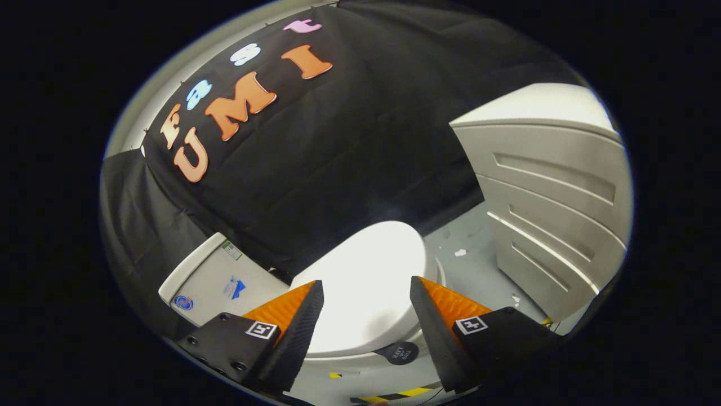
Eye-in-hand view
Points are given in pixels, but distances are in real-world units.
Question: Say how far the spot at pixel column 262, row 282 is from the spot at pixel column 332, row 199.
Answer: ~63.3 cm

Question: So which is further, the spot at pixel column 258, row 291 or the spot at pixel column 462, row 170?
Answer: the spot at pixel column 462, row 170

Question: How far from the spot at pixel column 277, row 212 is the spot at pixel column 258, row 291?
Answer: ~64.5 cm

